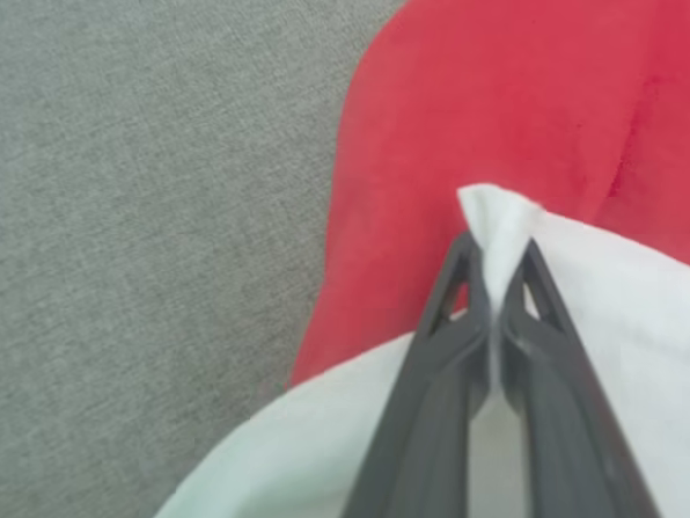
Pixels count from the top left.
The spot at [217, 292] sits 5.8 in from the camera.
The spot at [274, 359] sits 5.5 in from the camera.
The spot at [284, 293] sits 5.7 in from the camera.
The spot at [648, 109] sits 5.5 in from the camera.
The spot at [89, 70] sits 7.0 in from the camera.
